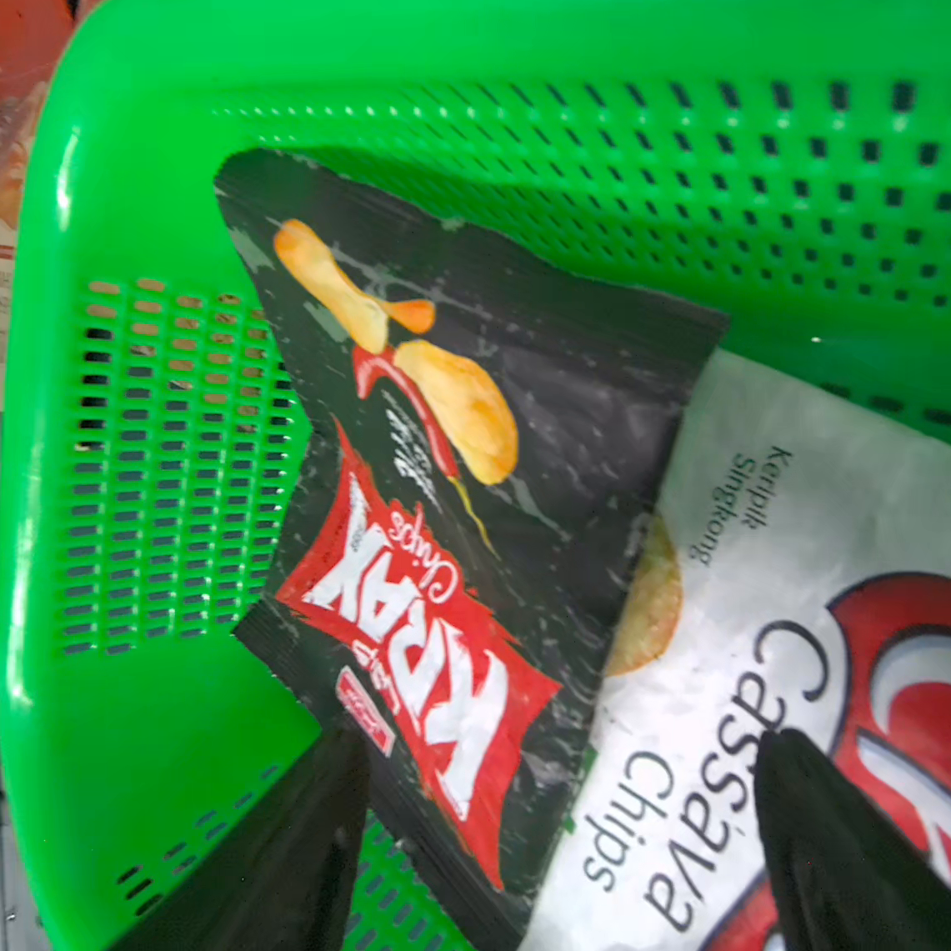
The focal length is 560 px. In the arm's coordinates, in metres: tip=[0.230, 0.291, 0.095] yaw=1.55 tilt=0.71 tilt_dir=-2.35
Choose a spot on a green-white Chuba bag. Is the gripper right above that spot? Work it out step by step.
Green-white Chuba bag: pixel (815, 648)
Spot straight below the gripper: (673, 655)
Gap right in the image ≈ 0.034 m
Gap up in the image ≈ 0.008 m
Image right, in the arm's axes = (cos(yaw), sin(yaw)) = (cos(1.55), sin(1.55)) = (0.021, 1.000)
Image up, in the arm's axes = (-sin(yaw), cos(yaw)) = (-1.000, 0.021)
Move = gap right × image right + gap up × image up = 0.034 × (0.021, 1.000) + 0.008 × (-1.000, 0.021) = (-0.007, 0.034) m
Goal = tip + move = (0.230, 0.291) + (-0.007, 0.034) = (0.223, 0.325) m
Length of the move = √((-0.007)² + 0.034²) = 0.035 m
Lined up (within 0.02 m)? 0.035 ≥ 0.02, so no
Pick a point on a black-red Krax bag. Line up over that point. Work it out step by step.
Black-red Krax bag: pixel (468, 518)
Spot straight below the gripper: (673, 655)
Gap right in the image ≈ -0.042 m
Gap up in the image ≈ 0.033 m
Image right, in the arm's axes = (cos(yaw), sin(yaw)) = (cos(1.55), sin(1.55)) = (0.021, 1.000)
Image up, in the arm's axes = (-sin(yaw), cos(yaw)) = (-1.000, 0.021)
Move = gap right × image right + gap up × image up = -0.042 × (0.021, 1.000) + 0.033 × (-1.000, 0.021) = (-0.034, -0.041) m
Goal = tip + move = (0.230, 0.291) + (-0.034, -0.041) = (0.196, 0.250) m
Length of the move = √((-0.034)² + (-0.041)²) = 0.053 m
Already lined up (within 0.02 m)? 0.053 ≥ 0.02, so no
